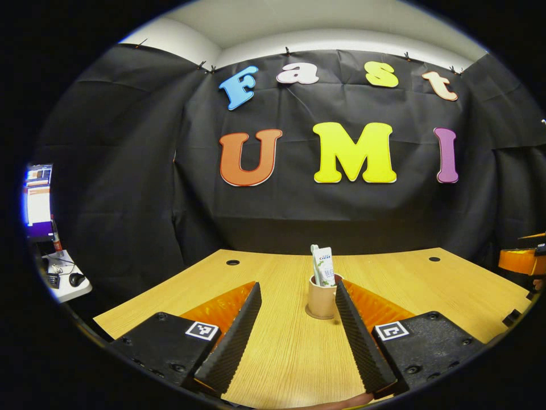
Out of point <232, 162> and the round coaster at <318, 314>, which one is the farther away? Use a full sentence.
Comparing the round coaster at <318, 314> and point <232, 162>, the more distant object is point <232, 162>.
how far is point <212, 145> from the round coaster at <318, 314> in real life
Roughly is fine. Use a full sentence.
The segment joining the round coaster at <318, 314> and point <212, 145> has a length of 84 centimetres.
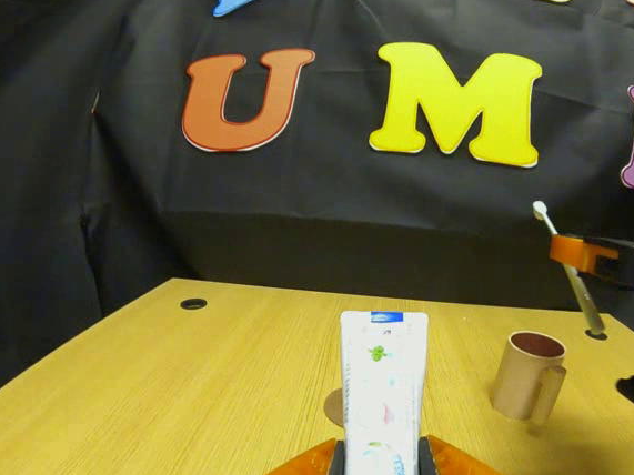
Out of the toothpaste at <381, 413> and the cup at <529, 376>, which one is the farther away? Use a full sentence.
Comparing the cup at <529, 376> and the toothpaste at <381, 413>, the more distant object is the cup.
how far is the table at <143, 413> from the toothpaste at <381, 413> in real life
Roughly is fine. Use a full sentence.
The segment joining the toothpaste at <381, 413> and the table at <143, 413> has a length of 33 centimetres.
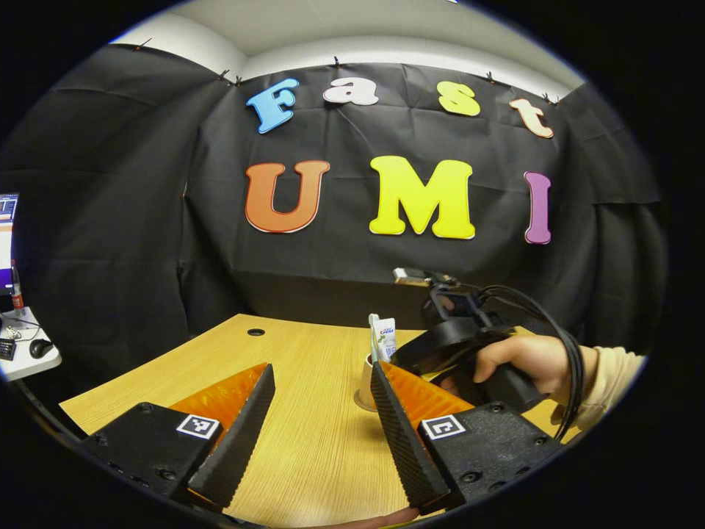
Out of point <276, 376> and point <439, 203>, which one is the farther away? Use a full sentence.
Comparing point <439, 203> and point <276, 376>, the more distant object is point <439, 203>.
how far is point <276, 376> from point <439, 203> in real life
Roughly is fine. Use a full sentence.
The segment joining point <439, 203> and point <276, 376> has a length of 72 centimetres.
